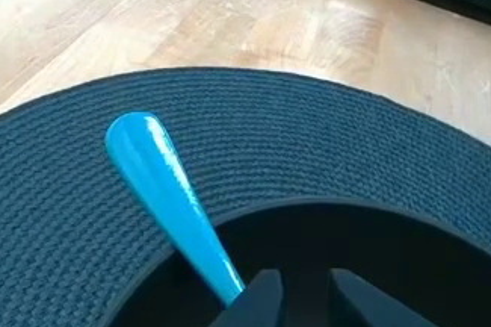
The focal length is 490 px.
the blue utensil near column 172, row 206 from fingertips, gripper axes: 3.2 centimetres left, 1.0 centimetres up and 2.3 centimetres forward
